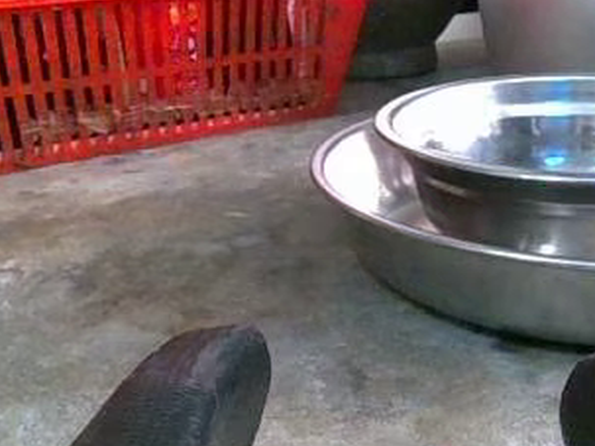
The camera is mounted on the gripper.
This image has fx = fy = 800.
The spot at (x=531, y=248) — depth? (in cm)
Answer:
24.0
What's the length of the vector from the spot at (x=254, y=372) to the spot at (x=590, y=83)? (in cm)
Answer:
26.2
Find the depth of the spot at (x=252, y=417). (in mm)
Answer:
99
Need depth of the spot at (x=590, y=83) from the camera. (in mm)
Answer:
317
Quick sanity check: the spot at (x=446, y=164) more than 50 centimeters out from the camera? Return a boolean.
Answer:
False
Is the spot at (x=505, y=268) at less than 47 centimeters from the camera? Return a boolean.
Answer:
True
